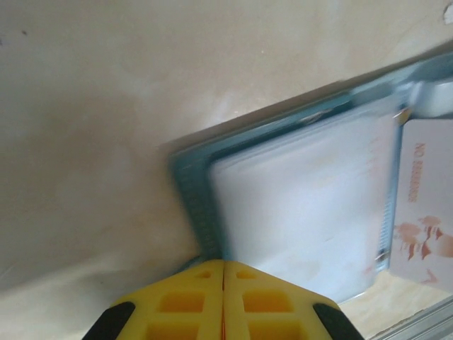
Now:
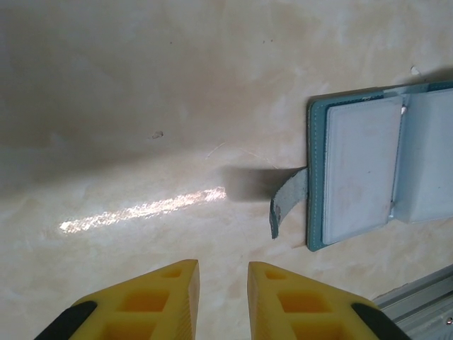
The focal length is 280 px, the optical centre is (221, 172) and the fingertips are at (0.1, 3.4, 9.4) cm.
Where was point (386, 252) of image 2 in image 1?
[386, 294]
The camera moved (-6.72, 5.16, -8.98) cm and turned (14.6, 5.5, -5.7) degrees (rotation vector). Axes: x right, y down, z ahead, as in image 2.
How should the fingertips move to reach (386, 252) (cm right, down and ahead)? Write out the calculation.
Match in image 1: (386, 294)
Lens distortion: small
Corrected for the turn = (386, 294) rotated by (-14.6, -5.5, 5.7) degrees = (358, 399)
Shift in y = 399 − 252 = 147 px
Pixels from centre = 399 − 172 = 227 px
Depth = (focal length × move down − pixels from centre × move ahead) ÷ shift = (280 × 5.16 − 227 × (-8.98)) ÷ 147 = (1444.8 − (-2038.46)) ÷ 147 = 3483.26 ÷ 147 = 23.7 cm
Right of the camera ≈ 14.1 cm
Down from the camera ≈ 6.9 cm
Offset = (right, down, depth) − fingertips = (14.1, 6.9, 23.7) − (0.1, 3.4, 9.4) = (14.0, 3.5, 14.3) cm
Between the fingers? no
